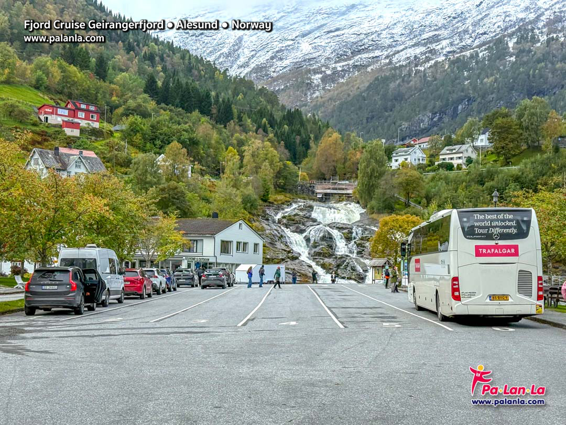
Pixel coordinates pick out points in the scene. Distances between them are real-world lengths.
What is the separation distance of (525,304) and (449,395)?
11952 millimetres

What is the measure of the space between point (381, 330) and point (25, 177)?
17057 mm

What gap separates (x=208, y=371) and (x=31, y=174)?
19912 mm

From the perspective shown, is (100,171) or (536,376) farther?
(100,171)

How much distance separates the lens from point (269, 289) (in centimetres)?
5381

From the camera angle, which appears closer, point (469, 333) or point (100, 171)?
point (469, 333)

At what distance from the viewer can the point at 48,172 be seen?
3538cm

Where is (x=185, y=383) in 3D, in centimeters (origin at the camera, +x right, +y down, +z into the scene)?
(-153, 269, 977)

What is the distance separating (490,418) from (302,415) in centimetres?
233

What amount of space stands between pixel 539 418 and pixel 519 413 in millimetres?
346

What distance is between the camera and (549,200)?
44281 millimetres

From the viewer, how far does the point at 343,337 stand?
1653cm

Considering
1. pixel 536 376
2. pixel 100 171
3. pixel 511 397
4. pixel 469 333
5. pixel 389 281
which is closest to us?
pixel 511 397

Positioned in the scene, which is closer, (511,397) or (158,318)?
(511,397)

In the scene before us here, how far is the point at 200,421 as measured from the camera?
7.41 metres

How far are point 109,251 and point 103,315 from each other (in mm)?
6446

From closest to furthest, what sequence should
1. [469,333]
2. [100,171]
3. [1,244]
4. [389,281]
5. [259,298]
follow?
[469,333] → [1,244] → [259,298] → [100,171] → [389,281]

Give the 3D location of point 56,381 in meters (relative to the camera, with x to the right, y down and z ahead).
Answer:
(-3.59, 2.68, 9.88)

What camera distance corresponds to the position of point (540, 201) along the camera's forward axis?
4981 centimetres

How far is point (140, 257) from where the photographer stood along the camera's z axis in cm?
7962

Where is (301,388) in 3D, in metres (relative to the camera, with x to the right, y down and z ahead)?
(0.28, 2.68, 9.49)

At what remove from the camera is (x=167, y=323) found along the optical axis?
20.9m

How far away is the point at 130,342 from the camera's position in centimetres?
1524
